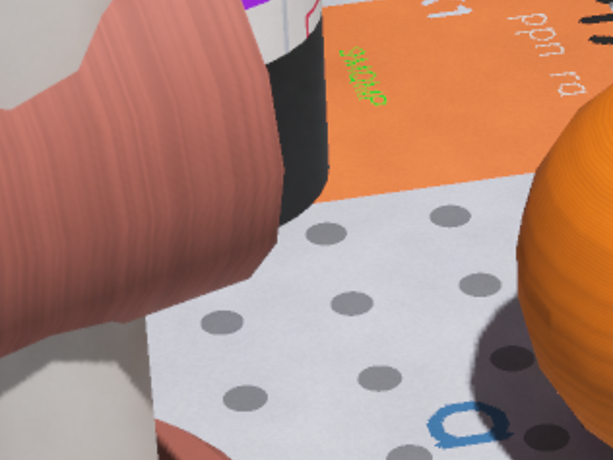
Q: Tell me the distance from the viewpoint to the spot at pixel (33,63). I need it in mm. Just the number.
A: 438
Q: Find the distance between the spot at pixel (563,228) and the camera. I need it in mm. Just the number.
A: 546
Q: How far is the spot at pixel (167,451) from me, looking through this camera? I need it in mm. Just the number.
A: 532
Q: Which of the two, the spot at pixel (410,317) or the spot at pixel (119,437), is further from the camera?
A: spot at pixel (410,317)
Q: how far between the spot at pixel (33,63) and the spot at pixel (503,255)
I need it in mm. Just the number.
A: 221
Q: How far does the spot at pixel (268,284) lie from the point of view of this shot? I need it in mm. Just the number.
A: 637
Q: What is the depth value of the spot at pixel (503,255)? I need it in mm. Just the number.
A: 642
